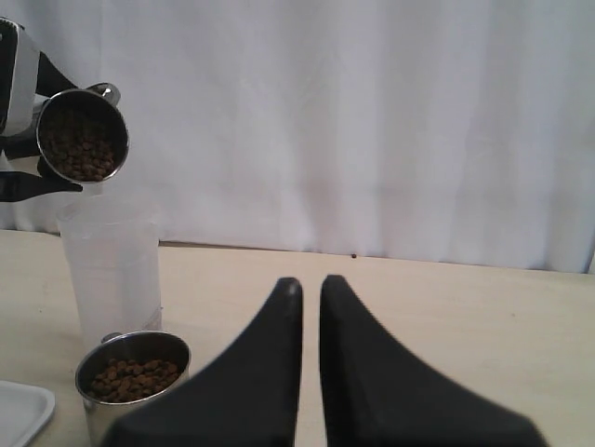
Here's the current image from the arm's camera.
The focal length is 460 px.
1. what is distance between the white curtain seen at (372, 122) and point (271, 52)
In millimeters, please. Return JSON.
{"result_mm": 170}
2. What's the depth of the tray seen at (19, 401) in this frame in millimeters? Return JSON.
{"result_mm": 415}
3. Estimate the distance that separates the tray seen at (19, 401) and point (59, 274). In millimeters, please. Return JSON.
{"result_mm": 268}
